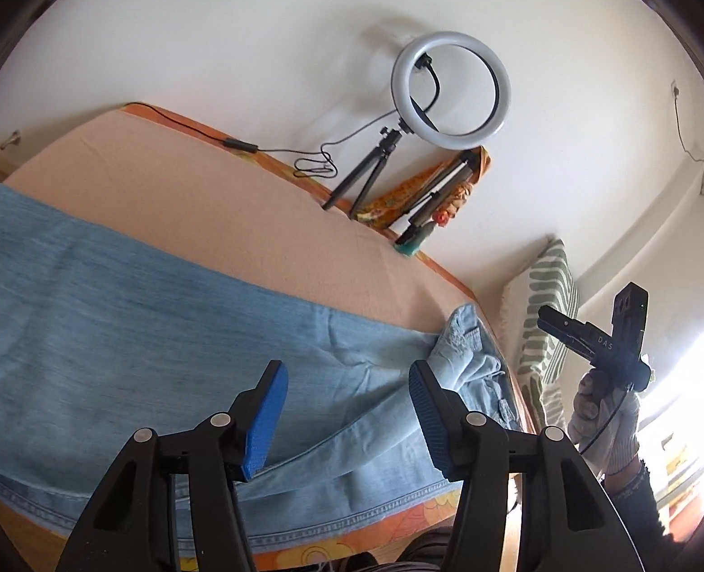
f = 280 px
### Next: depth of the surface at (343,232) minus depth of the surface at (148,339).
13.5 inches

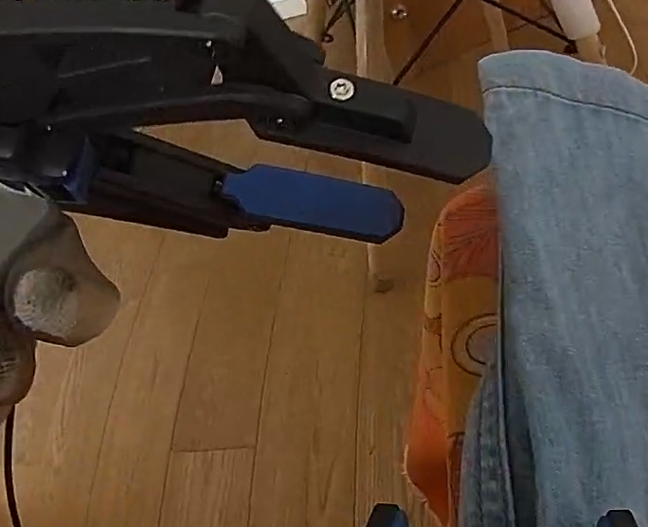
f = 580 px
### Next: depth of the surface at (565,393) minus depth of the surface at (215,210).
-2.6 inches

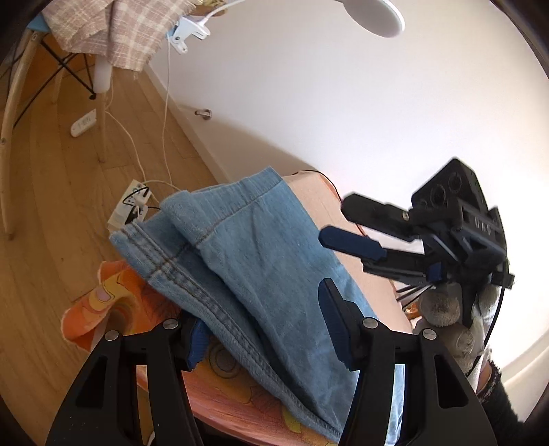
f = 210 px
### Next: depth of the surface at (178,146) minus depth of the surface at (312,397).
23.9 inches

